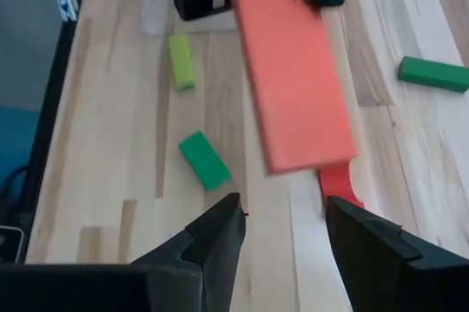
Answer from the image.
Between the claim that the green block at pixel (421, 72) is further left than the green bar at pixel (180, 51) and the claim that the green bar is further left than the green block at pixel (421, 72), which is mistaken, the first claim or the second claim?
the first claim
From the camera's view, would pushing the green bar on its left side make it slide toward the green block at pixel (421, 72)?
yes
